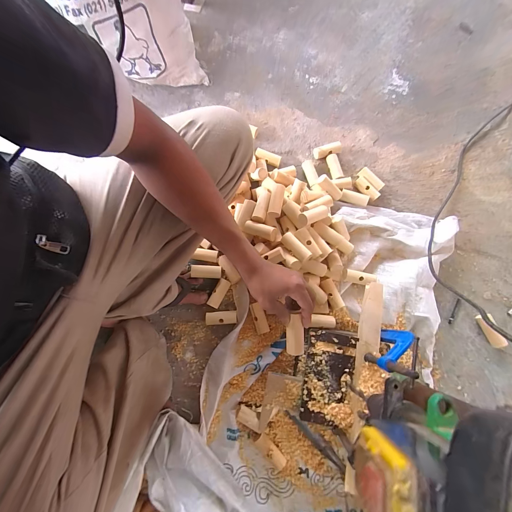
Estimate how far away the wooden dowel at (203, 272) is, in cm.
61.2
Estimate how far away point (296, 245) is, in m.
0.53
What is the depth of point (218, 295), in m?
0.61
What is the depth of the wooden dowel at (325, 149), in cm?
70.9
